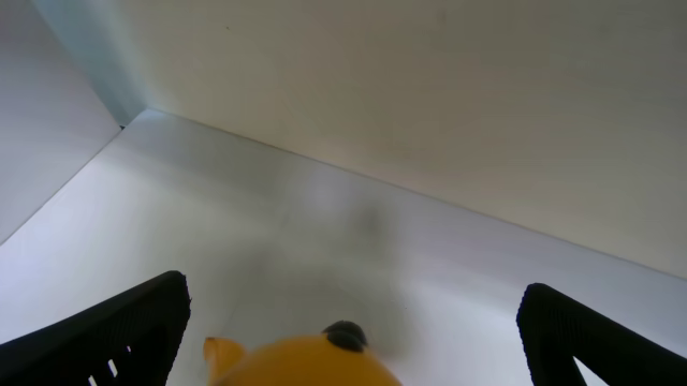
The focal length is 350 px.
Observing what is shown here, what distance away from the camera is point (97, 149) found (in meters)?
0.261

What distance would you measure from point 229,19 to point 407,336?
7.77 inches

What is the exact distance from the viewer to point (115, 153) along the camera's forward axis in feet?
0.863

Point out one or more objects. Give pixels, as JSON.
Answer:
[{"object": "orange-yellow toy", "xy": [301, 364]}]

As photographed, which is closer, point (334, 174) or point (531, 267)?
point (531, 267)

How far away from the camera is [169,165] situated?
256 mm

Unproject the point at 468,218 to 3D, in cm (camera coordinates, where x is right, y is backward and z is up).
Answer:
(8.7, -22.8, -1.6)

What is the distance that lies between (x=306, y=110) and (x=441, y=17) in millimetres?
100

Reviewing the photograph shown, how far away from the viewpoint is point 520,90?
0.156m

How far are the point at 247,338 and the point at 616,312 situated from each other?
205 mm

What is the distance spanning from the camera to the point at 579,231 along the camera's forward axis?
207 mm

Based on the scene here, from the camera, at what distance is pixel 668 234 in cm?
18.4

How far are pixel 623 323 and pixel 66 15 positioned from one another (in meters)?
0.369

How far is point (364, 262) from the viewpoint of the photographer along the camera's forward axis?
0.211 metres

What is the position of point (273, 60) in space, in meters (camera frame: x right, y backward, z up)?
(-0.036, -0.199, 0.077)

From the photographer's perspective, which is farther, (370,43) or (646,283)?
(646,283)

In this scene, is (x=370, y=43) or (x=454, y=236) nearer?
(x=370, y=43)

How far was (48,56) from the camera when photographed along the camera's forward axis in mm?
208
